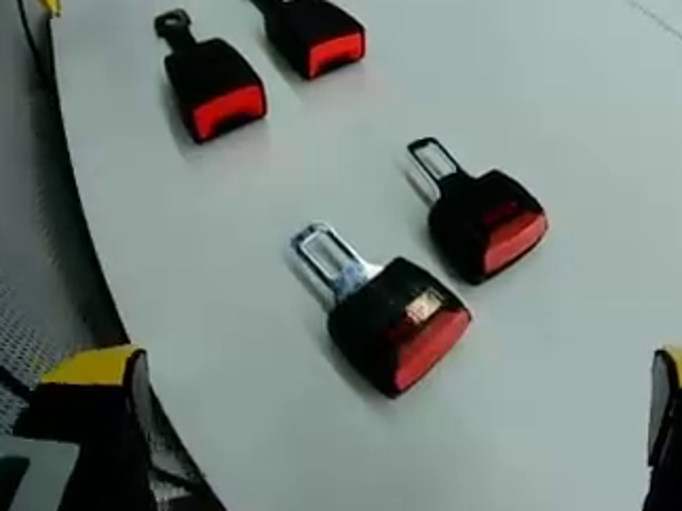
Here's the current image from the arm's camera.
Quick one: depth of the point at (79,110)? Answer: 26.2 cm
what is distance of the point at (642,385) to the camera Answer: 20.0 cm
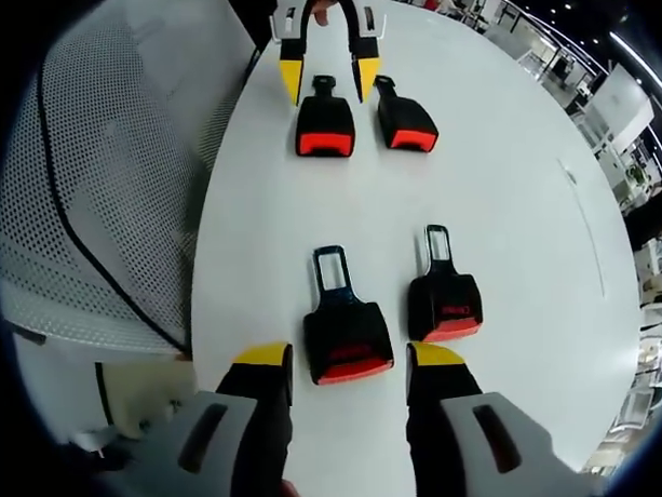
Quick one: depth of the point at (329,372)? Answer: 12.0 cm
what is distance of the point at (312,241) to the camera Answer: 17.3 cm
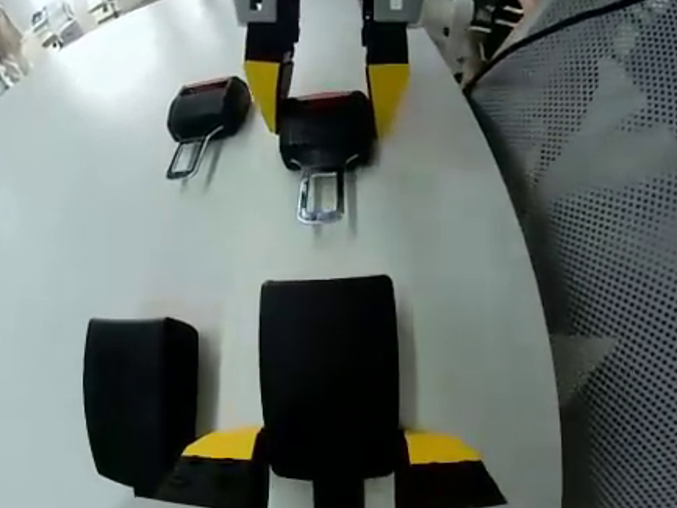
Quick one: depth of the point at (433,150)? Answer: 18.8 cm
what is distance of the point at (111,52) to the camera Answer: 32.5 cm
